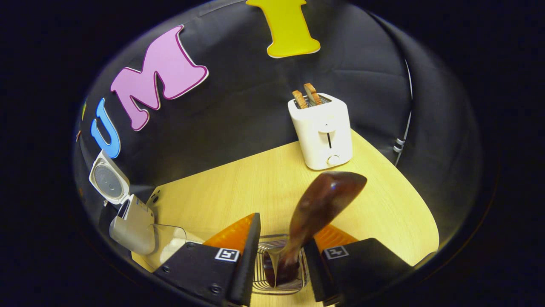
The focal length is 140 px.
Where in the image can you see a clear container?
[168,245]

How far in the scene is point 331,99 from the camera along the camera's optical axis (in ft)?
0.869

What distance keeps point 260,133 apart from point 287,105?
0.133 meters

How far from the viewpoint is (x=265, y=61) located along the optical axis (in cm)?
27.0

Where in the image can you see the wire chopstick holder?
[279,268]

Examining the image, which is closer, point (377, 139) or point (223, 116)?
point (223, 116)

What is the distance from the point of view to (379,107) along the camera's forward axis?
337mm

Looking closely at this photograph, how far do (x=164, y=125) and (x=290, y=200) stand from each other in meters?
0.448

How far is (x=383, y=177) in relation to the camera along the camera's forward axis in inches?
8.96

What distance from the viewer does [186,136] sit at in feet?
1.251

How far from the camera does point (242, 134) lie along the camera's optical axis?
0.427m

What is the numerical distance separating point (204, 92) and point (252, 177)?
0.308m

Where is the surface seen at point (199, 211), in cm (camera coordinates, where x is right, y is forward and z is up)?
(-22.4, 34.4, -18.7)

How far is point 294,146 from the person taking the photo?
0.451 m

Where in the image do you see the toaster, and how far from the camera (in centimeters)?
[321,130], 23.7 centimeters

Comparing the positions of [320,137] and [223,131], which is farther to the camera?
[223,131]

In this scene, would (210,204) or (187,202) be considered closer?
(210,204)

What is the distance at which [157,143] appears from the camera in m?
0.362

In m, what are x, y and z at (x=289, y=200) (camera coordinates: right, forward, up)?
(0.036, 0.285, -0.107)

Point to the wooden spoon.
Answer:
(317,217)

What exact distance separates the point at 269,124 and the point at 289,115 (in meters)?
0.072

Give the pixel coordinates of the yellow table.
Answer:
(238, 187)
